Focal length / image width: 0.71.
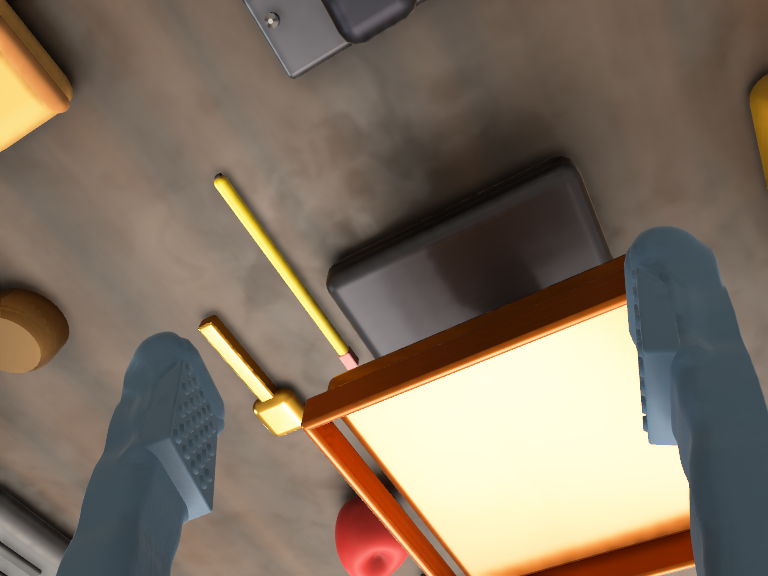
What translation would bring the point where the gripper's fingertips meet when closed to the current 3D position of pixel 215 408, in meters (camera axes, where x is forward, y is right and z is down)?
(0.003, -0.047, 0.020)

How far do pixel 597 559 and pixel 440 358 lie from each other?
0.461 feet

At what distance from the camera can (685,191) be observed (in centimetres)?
28.3

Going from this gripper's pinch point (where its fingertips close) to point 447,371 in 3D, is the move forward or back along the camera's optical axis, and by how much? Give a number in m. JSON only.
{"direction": "forward", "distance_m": 0.044}

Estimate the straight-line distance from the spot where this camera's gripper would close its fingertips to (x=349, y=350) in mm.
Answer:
204

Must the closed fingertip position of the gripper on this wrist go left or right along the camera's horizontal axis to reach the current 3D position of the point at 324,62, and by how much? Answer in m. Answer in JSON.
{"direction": "left", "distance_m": 0.033}

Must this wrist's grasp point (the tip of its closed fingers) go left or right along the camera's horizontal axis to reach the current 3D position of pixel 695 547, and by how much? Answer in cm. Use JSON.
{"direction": "right", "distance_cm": 3.5}

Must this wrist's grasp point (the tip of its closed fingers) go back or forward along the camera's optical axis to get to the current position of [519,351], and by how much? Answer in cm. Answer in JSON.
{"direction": "forward", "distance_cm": 5.5}

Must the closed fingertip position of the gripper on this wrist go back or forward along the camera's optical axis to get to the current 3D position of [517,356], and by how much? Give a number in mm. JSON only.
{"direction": "forward", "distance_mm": 56}

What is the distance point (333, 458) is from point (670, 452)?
0.425 ft

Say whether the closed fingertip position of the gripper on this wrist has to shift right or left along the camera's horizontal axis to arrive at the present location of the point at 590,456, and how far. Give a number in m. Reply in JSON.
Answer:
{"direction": "right", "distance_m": 0.075}

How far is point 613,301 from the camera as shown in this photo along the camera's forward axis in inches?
6.48

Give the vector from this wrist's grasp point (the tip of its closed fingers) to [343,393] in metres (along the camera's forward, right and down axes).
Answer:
(0.061, -0.020, 0.027)

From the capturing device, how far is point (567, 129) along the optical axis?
26.8 centimetres

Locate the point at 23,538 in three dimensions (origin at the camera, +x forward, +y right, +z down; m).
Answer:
(0.414, -0.269, 0.187)

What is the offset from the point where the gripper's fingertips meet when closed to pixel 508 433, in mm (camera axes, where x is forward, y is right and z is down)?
(75, 42, 45)

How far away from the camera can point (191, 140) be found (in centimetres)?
27.6

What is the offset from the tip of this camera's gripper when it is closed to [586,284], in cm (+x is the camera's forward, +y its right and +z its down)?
(4.1, 5.9, -1.2)

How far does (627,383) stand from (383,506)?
10.4 cm

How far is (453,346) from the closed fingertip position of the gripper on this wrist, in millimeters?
54
